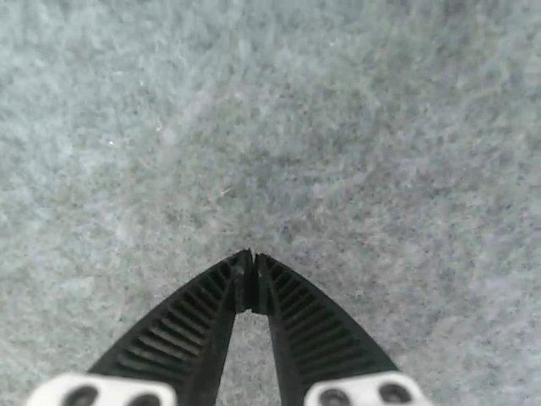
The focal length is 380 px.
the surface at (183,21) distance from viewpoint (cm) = 11.0
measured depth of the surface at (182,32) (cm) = 11.1
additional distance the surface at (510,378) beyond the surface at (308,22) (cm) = 3.5
